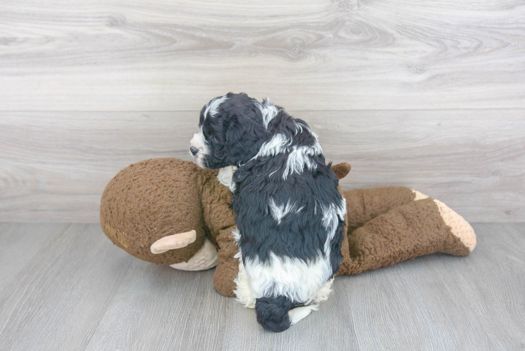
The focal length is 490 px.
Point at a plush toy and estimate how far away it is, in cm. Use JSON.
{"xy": [207, 222], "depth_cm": 67.6}
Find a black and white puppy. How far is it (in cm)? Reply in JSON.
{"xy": [275, 205], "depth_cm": 60.3}
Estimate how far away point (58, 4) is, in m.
0.75
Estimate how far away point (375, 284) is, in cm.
69.3
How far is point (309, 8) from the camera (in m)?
0.74
